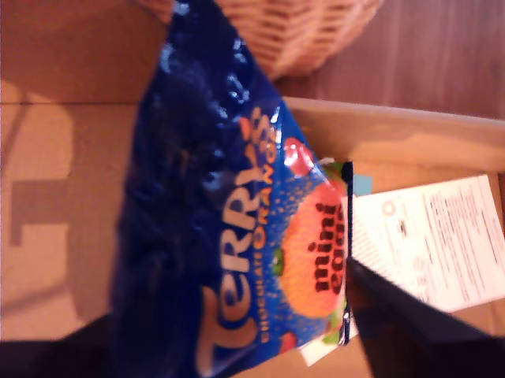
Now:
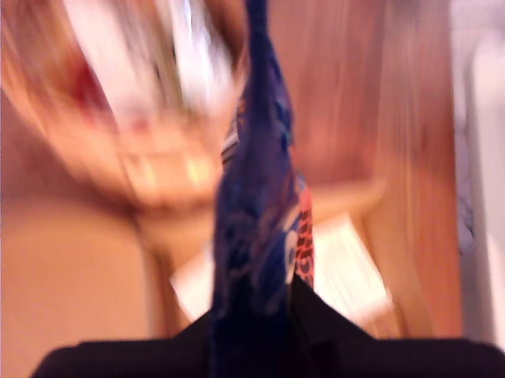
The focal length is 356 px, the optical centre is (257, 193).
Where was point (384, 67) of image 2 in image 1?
out of view
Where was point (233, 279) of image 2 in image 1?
moved
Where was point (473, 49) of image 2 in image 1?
out of view
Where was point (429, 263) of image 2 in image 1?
out of view
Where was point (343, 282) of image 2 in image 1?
[471, 233]
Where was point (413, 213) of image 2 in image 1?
out of view
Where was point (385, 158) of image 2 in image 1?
out of view
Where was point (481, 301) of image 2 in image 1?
out of view
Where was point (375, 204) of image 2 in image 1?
out of view
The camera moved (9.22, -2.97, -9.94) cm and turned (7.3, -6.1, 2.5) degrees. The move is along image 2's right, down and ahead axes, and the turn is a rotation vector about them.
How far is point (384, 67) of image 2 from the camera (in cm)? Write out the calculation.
Same point in image 1: out of view, so can't triangulate
Depth by eye ≈ 39.2 cm
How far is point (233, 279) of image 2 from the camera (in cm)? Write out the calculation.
Same point in image 1: it moved, so can't triangulate
Depth by eye ≈ 7.4 cm
